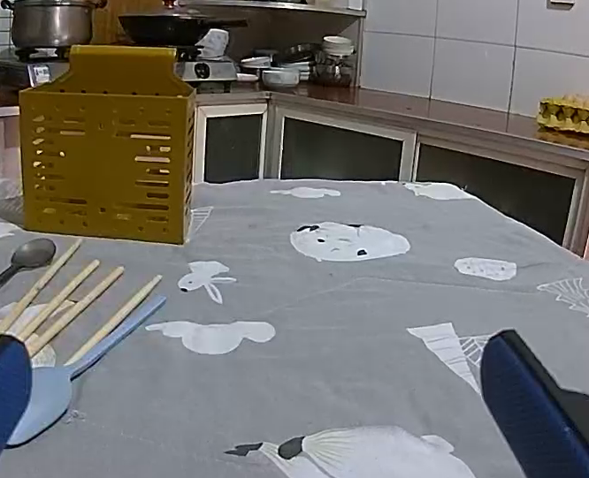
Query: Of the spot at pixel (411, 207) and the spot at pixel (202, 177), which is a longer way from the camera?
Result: I'd go with the spot at pixel (202, 177).
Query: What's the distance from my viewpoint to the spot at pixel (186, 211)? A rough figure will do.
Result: Roughly 0.5 m.
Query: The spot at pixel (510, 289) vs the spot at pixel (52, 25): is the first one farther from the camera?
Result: No.
